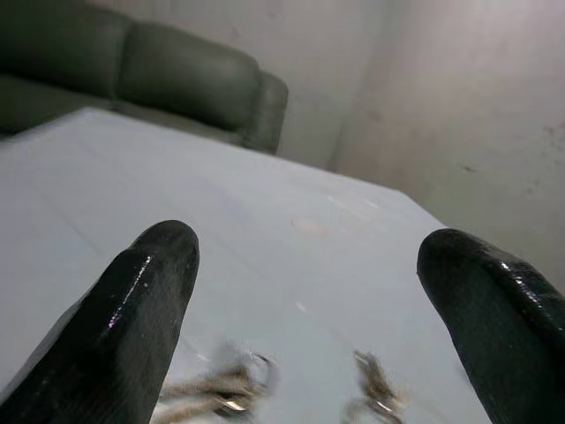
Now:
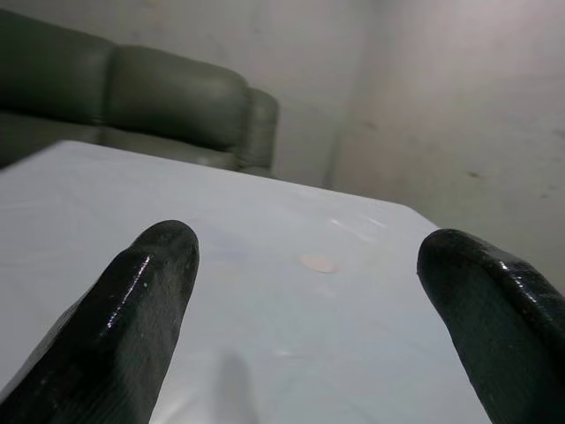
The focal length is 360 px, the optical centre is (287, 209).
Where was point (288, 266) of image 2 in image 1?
[288, 229]
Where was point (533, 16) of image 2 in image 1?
[536, 19]
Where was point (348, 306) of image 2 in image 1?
[337, 264]
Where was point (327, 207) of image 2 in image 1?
[327, 186]
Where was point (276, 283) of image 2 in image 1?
[278, 240]
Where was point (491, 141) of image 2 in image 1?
[486, 137]
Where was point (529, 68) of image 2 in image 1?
[527, 69]
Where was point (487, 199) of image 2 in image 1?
[478, 191]
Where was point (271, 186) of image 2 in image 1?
[276, 165]
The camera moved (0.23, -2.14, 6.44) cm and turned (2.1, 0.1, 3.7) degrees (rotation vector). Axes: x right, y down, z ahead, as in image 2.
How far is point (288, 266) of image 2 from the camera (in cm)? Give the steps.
Same point in image 1: (288, 229)
Lens distortion: small
Corrected for the turn = (288, 229) rotated by (-2.1, -0.1, -3.7) degrees = (289, 242)
Parallax in y = 242 - 266 = -24 px
Pixels from centre = 242 - 209 = 33 px
Depth = (focal length * move down - pixels from centre * move ahead) / parallax = (360 * (-2.14) - 33 * 6.44) / (-24) = (-770.4 - 212.52) / (-24) = -982.92 / (-24) = 41.0 cm
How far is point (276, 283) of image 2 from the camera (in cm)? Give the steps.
Same point in image 1: (278, 240)
Lens distortion: small
Corrected for the turn = (278, 240) rotated by (-2.1, -0.1, -3.7) degrees = (280, 254)
Parallax in y = 254 - 283 = -29 px
Pixels from centre = 254 - 209 = 45 px
Depth = (focal length * move down - pixels from centre * move ahead) / parallax = (360 * (-2.14) - 45 * 6.44) / (-29) = (-770.4 - 289.8) / (-29) = -1060.2 / (-29) = 36.6 cm
